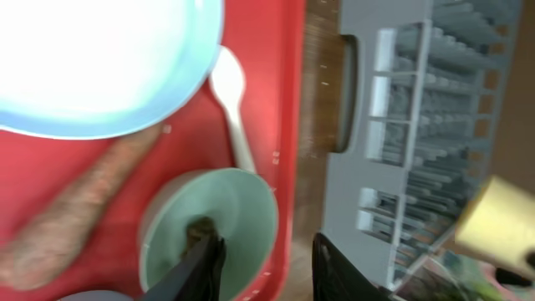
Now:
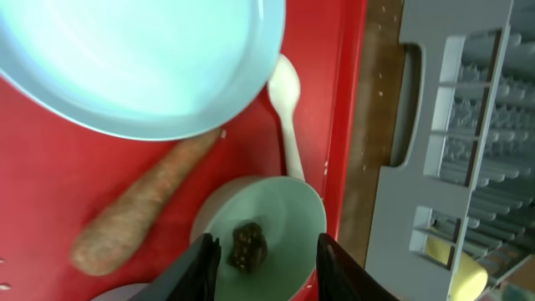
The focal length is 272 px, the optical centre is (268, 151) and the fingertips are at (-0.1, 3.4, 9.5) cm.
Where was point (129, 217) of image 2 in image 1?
[63, 223]
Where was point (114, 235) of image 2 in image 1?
[46, 243]
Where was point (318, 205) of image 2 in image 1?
[268, 195]
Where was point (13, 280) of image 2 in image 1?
out of view
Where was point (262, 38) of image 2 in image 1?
[200, 31]
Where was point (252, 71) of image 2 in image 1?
[191, 65]
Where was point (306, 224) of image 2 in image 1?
[258, 214]
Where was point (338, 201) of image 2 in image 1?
[289, 189]
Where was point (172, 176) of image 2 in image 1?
[111, 175]
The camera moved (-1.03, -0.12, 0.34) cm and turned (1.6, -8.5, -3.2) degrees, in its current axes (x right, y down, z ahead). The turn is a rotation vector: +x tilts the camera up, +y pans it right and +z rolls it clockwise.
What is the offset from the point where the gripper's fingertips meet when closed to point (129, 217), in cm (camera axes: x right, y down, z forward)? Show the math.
In image 1: (63, 223)
Lens distortion: small
With the camera's turn undone = (63, 223) rotated by (-1.6, 8.5, 3.2) degrees = (116, 215)
Parallax in x = 116 - 129 = -13 px
Pixels from centre = 116 - 268 = -152 px
Depth = (focal length * move right - pixels from centre * move ahead) / parallax = (272 * (-1.03) - (-152) * 0.34) / (-13) = (-280.16 - (-51.68)) / (-13) = -228.48 / (-13) = 17.6 cm
Right of the camera = (x - centre x) * depth / focal length = (129 - 268) * 17.6 / 272 = -9.0 cm
Down from the camera = (y - centre y) * depth / focal length = (217 - 151) * 17.6 / 272 = 4.3 cm
Offset = (right, down, depth) - fingertips = (-9.0, 4.3, 17.6) - (-0.1, 3.4, 9.5) = (-8.9, 0.9, 8.1) cm
Would closing now pinch that exact spot? no
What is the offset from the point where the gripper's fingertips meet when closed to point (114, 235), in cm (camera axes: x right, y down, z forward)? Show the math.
In image 1: (46, 243)
Lens distortion: small
With the camera's turn undone = (46, 243) rotated by (-1.6, 8.5, 3.2) degrees = (100, 231)
Parallax in x = 100 - 114 = -14 px
Pixels from centre = 100 - 268 = -168 px
Depth = (focal length * move right - pixels from centre * move ahead) / parallax = (272 * (-1.03) - (-168) * 0.34) / (-14) = (-280.16 - (-57.12)) / (-14) = -223.04 / (-14) = 15.9 cm
Right of the camera = (x - centre x) * depth / focal length = (114 - 268) * 15.9 / 272 = -9.0 cm
Down from the camera = (y - centre y) * depth / focal length = (235 - 151) * 15.9 / 272 = 4.9 cm
Offset = (right, down, depth) - fingertips = (-9.0, 4.9, 15.9) - (-0.1, 3.4, 9.5) = (-8.9, 1.5, 6.4) cm
Would closing now pinch that exact spot? no
